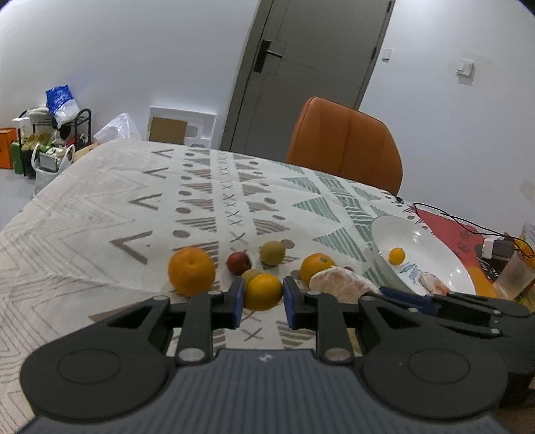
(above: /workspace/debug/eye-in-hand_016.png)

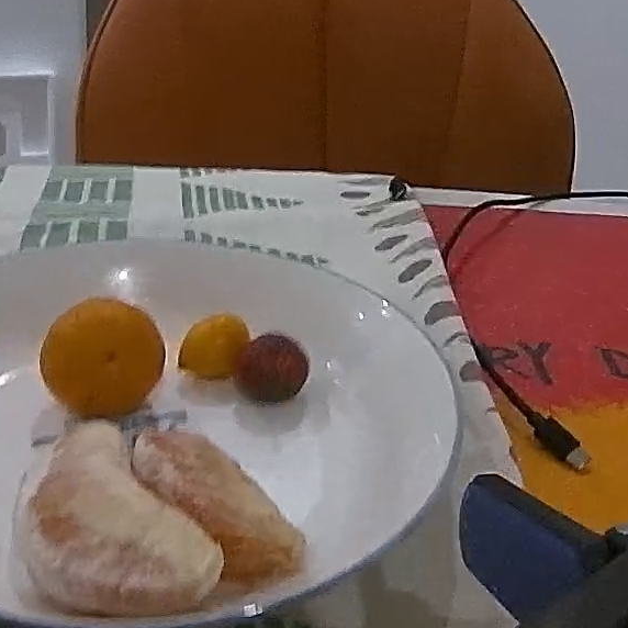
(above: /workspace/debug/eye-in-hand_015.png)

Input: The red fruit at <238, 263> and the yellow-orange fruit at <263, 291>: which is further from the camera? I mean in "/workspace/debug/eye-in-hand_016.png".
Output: the red fruit
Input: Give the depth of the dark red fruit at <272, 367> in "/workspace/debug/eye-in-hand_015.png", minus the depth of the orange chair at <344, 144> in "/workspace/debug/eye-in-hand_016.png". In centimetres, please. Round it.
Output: -50 cm
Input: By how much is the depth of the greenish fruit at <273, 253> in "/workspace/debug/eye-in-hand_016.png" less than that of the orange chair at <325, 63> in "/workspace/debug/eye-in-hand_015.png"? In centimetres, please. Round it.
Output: 53 cm
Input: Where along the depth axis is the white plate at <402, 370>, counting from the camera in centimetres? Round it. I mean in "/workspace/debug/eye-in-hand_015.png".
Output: 27 cm
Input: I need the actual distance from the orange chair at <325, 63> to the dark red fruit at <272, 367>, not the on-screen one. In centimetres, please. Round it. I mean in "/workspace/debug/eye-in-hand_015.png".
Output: 56 cm
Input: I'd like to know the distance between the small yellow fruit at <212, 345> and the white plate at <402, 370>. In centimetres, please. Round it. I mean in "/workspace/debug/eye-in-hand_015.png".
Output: 7 cm
